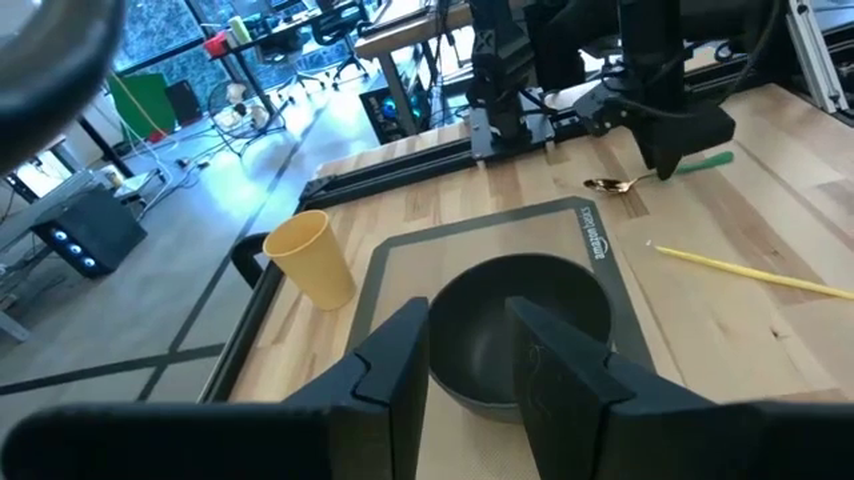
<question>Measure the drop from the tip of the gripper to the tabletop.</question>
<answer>0.258 m.</answer>
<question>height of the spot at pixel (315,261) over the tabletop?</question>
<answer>0.077 m.</answer>
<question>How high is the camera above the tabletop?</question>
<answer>0.340 m.</answer>
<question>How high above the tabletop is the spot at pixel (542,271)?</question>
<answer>0.065 m.</answer>
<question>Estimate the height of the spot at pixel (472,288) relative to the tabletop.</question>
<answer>0.062 m.</answer>
